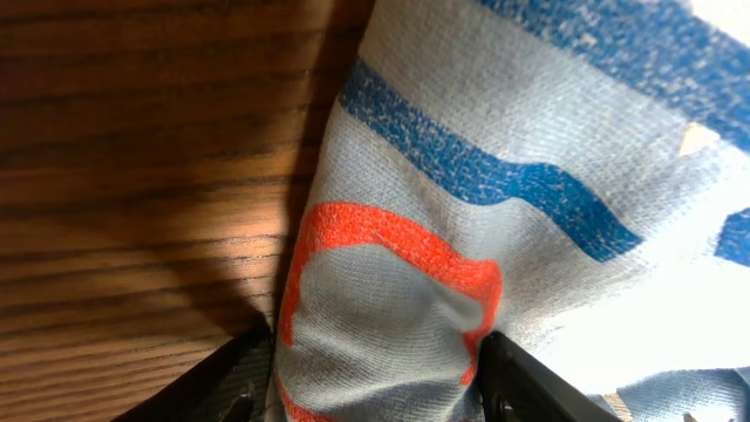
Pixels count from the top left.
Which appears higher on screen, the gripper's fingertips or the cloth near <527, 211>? The cloth near <527, 211>.
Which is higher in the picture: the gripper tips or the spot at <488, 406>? The gripper tips.
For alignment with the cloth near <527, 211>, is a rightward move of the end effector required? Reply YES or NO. YES.
